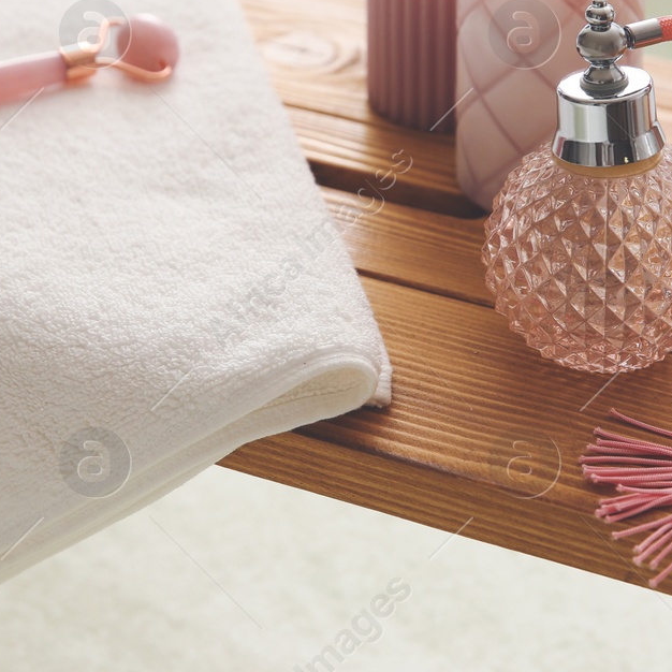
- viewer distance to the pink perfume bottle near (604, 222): 0.64m.
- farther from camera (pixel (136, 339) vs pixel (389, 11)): Pixel (389, 11).
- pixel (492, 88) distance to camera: 0.73m.
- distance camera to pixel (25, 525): 0.67m.
